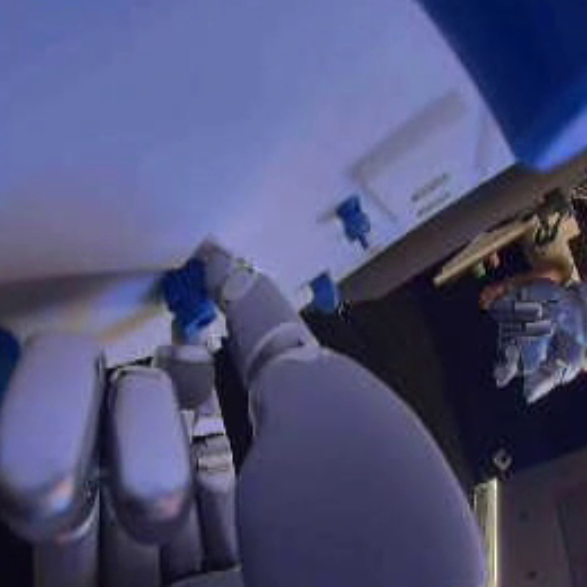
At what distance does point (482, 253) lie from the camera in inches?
54.02

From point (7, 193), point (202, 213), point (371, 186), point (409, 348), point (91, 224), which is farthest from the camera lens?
point (409, 348)

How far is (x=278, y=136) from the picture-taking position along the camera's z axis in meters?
0.081

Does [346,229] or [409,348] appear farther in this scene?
[409,348]

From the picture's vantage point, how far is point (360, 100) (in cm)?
8.5

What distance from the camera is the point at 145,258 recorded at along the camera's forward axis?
0.319 ft

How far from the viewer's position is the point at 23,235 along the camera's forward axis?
0.165 ft

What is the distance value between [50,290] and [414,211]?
196 mm

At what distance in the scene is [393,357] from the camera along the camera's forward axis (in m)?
1.539

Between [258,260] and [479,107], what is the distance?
4.79 inches

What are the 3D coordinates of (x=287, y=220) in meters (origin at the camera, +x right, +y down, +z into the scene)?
(-0.002, -0.026, 0.137)

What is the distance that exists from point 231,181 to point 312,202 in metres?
0.053

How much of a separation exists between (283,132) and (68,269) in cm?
6.7

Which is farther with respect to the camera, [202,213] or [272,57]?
[202,213]

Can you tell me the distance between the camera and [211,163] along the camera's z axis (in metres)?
0.074

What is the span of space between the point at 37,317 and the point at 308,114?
0.326ft

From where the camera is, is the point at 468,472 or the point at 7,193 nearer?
the point at 7,193

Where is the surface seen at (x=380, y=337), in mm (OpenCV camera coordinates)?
(428, 163, 1471)

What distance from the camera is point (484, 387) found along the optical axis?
2309mm

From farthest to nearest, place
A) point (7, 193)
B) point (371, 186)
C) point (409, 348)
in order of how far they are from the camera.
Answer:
point (409, 348), point (371, 186), point (7, 193)

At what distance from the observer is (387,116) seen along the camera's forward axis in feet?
0.330

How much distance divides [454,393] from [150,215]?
9.161ft

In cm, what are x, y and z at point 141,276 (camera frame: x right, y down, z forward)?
(-5.7, -0.7, 10.7)
